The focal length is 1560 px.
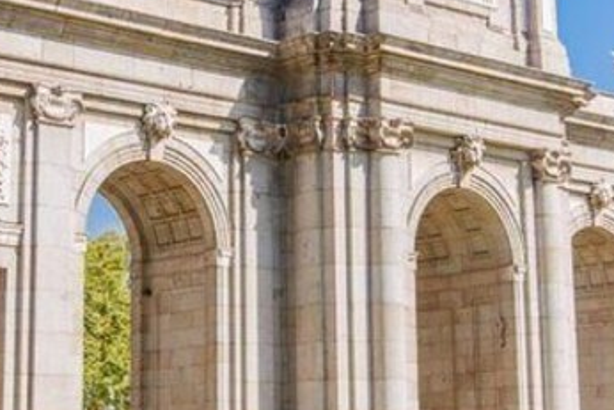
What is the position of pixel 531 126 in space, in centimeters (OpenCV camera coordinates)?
(634, -221, 4393)

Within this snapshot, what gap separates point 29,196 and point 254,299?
693 centimetres

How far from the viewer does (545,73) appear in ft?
143

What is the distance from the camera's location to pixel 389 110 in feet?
131

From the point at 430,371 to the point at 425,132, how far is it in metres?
8.23

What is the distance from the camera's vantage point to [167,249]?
134 feet

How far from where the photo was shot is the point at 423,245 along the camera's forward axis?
1810 inches

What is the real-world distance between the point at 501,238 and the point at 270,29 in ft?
29.3

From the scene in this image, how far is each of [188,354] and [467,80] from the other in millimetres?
10485

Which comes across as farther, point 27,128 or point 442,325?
point 442,325

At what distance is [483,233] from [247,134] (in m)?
8.27

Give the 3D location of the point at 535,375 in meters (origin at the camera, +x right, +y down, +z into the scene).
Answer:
(6.27, 4.68, 43.07)

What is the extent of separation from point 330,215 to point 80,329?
7207 mm

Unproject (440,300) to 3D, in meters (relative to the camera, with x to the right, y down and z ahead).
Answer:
(3.89, 2.78, 45.45)

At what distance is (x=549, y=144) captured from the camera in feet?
145

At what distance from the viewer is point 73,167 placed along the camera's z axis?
36195mm

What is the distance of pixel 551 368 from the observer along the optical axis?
142 feet

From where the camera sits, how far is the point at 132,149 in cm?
3760

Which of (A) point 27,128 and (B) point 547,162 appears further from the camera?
(B) point 547,162

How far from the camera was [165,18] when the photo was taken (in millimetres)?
37844
